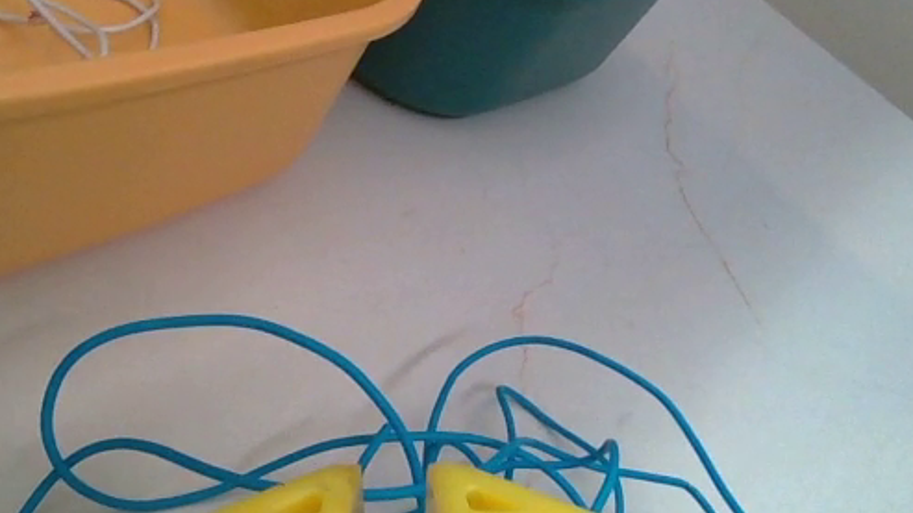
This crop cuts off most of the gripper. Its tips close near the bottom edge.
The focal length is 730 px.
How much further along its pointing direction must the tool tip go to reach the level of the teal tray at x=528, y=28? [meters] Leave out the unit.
0.150
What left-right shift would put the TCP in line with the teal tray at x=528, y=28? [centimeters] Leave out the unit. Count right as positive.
+4.0
